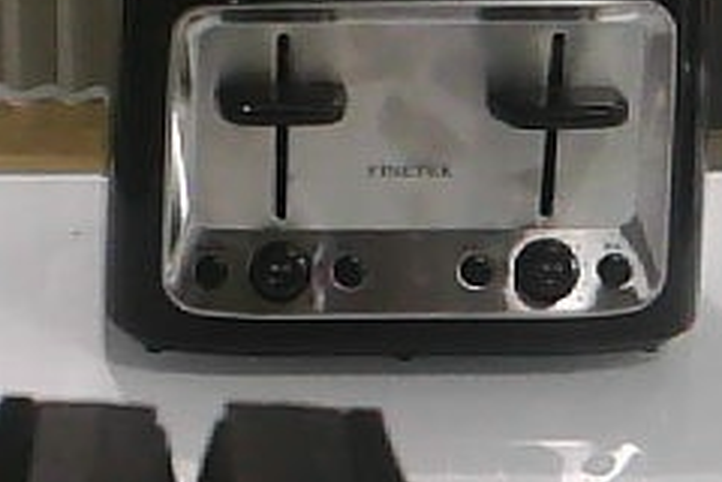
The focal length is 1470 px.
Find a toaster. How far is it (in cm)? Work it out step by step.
Position in the image: (407, 134)
Edges: (112, 132), (702, 132)
Size in pixels = 702 - 112 = 590 px
Physical size: about 25.0 cm
Depth = focal length * physical size / size in pixels = 1470 * 25.0 / 590 = 62.3 cm
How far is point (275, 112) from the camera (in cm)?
60.7
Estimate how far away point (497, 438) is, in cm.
59.1
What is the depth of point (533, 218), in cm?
64.0
